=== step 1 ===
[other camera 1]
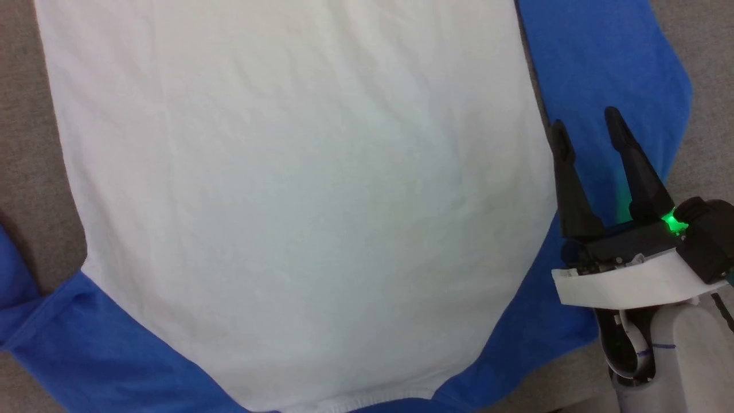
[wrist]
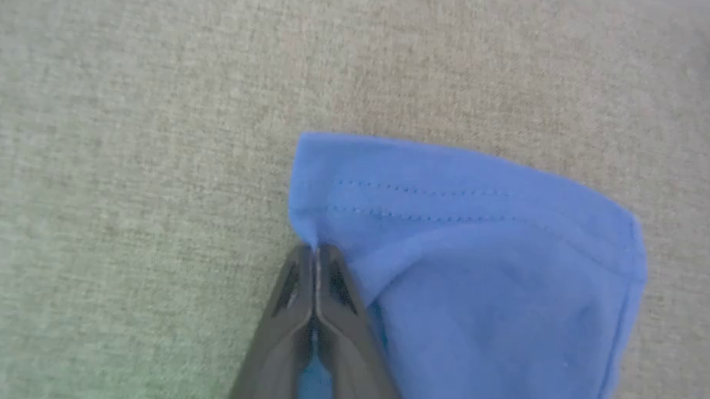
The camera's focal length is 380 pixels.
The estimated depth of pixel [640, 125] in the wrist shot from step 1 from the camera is 146 millimeters.
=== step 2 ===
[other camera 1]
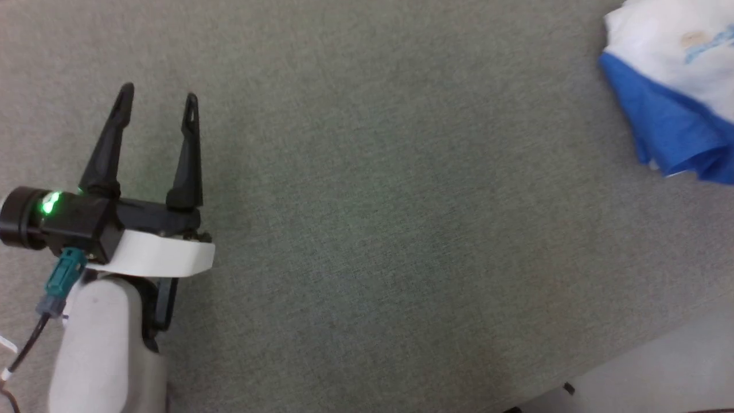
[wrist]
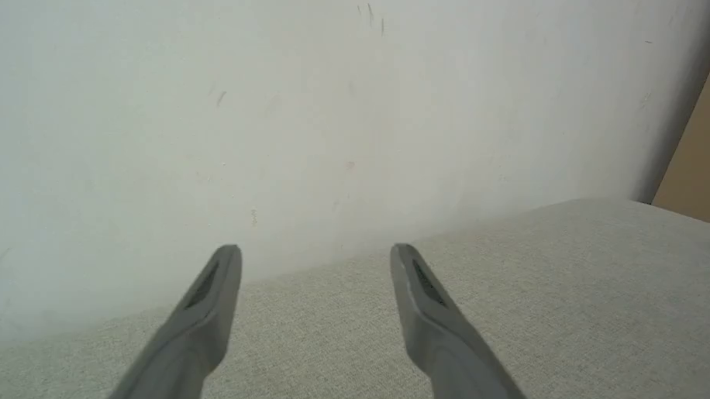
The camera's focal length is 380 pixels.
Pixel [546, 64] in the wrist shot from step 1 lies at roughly 143 millimeters from the camera.
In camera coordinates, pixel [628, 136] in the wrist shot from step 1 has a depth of 143 millimeters.
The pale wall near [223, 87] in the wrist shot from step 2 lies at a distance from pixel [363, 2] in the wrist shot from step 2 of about 175 millimeters.
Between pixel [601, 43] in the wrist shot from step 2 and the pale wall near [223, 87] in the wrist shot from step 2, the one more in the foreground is the pale wall near [223, 87] in the wrist shot from step 2.
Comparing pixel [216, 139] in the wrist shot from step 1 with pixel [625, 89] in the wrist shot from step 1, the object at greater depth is pixel [625, 89] in the wrist shot from step 1.
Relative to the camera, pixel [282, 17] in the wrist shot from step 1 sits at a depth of 123 millimeters.
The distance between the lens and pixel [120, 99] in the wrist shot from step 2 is 324 millimeters.
